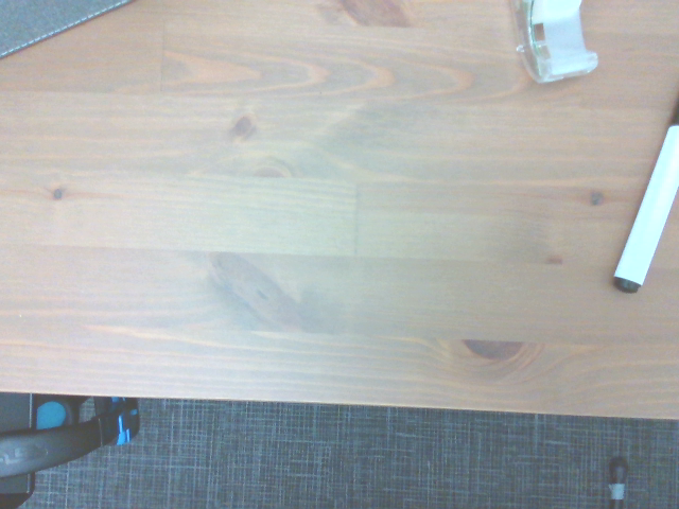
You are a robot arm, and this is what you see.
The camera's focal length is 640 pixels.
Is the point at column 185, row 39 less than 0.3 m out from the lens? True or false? False
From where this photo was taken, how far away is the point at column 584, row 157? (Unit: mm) About 369 mm from the camera.
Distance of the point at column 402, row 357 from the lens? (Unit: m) Approximately 0.372 m.
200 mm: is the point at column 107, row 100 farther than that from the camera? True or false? True
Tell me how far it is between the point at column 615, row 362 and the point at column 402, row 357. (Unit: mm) That's roughly 121 mm.
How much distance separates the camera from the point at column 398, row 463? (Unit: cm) I'd say 98.3 cm.
